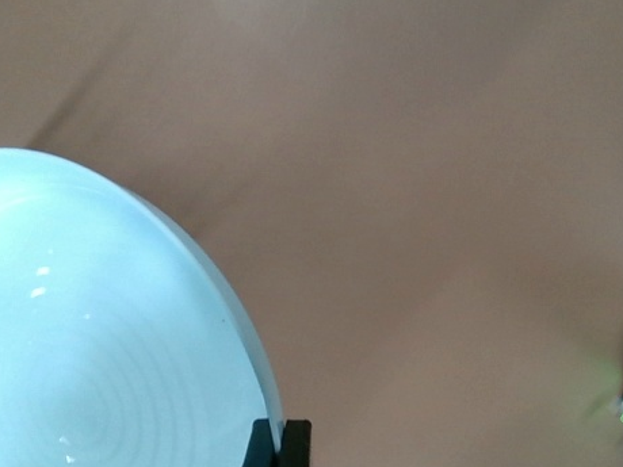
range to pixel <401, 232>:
55.0 centimetres.
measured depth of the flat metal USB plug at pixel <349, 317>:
No flat metal USB plug in view.
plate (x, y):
<54, 363>
